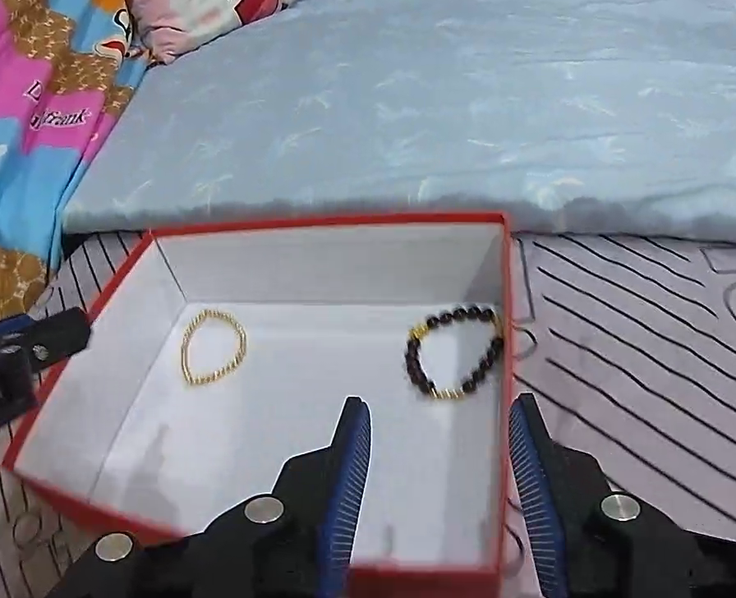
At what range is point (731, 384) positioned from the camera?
21.7 centimetres

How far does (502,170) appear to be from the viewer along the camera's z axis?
1.117 feet

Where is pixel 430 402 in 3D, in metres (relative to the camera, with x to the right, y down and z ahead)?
(0.032, 0.053, 0.257)

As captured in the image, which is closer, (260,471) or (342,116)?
(260,471)

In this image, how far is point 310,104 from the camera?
0.491m

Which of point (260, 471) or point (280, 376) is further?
point (280, 376)

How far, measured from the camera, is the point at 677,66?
0.458 m

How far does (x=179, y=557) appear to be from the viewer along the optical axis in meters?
0.074

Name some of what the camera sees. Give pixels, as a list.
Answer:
- dark bracelet (455, 352)
- gold bracelet (214, 348)

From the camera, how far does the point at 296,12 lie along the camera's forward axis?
864 mm

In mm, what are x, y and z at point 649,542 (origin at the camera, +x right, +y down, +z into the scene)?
(42, 38, 63)

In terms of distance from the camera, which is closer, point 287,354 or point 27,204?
point 287,354

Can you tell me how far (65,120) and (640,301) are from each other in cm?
64.7

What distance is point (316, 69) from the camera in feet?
1.877

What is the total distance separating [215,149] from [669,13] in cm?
72.7

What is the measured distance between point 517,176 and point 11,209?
0.499 m

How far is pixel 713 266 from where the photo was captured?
279 millimetres

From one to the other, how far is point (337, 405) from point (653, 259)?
22.0 centimetres
